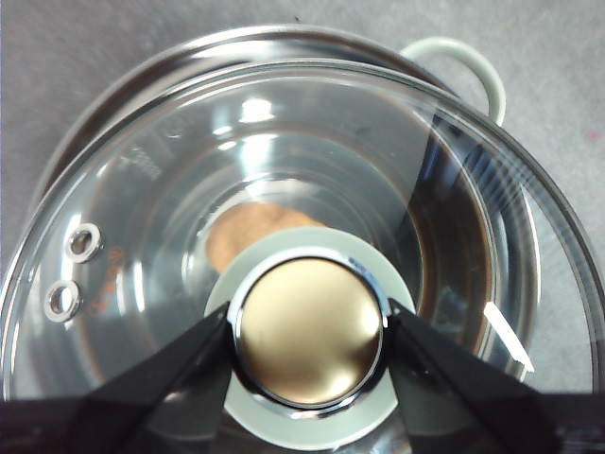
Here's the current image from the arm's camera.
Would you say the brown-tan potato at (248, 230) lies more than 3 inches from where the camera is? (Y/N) Y
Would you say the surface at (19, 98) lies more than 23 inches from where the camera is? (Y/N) N
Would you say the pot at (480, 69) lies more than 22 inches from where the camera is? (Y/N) N
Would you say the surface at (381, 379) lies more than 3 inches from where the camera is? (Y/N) Y
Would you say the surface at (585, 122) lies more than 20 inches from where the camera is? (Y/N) N
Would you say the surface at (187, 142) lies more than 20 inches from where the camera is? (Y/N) N
